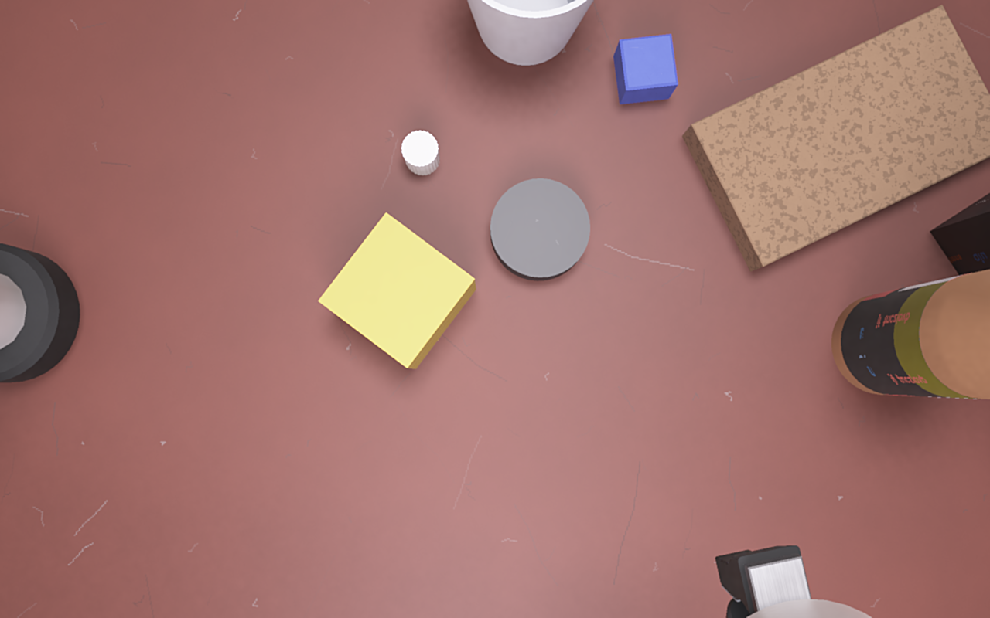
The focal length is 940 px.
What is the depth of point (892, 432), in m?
0.55
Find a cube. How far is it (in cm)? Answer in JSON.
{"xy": [645, 69], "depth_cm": 53.5}
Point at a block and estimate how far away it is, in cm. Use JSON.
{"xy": [399, 292], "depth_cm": 49.5}
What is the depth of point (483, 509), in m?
0.55
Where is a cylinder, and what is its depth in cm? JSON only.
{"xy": [539, 229], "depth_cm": 53.7}
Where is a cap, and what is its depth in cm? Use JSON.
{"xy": [421, 152], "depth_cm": 53.6}
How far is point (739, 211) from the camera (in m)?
0.53
